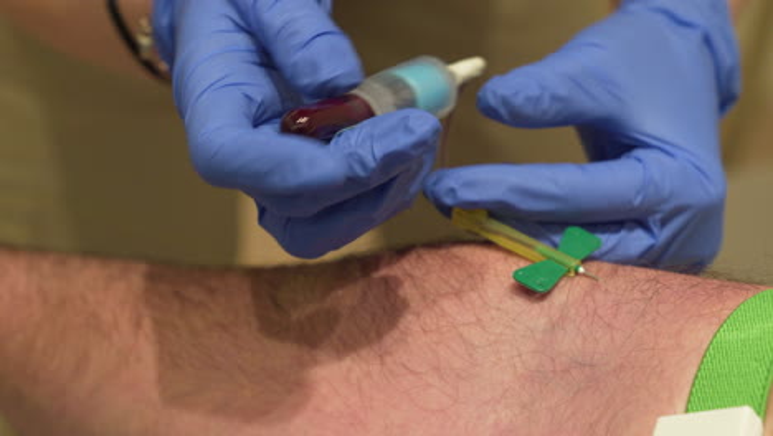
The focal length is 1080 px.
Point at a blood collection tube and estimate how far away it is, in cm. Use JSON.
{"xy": [387, 96], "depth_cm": 35.1}
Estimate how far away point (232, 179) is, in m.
0.327
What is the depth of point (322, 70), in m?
0.342
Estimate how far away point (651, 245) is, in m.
0.383
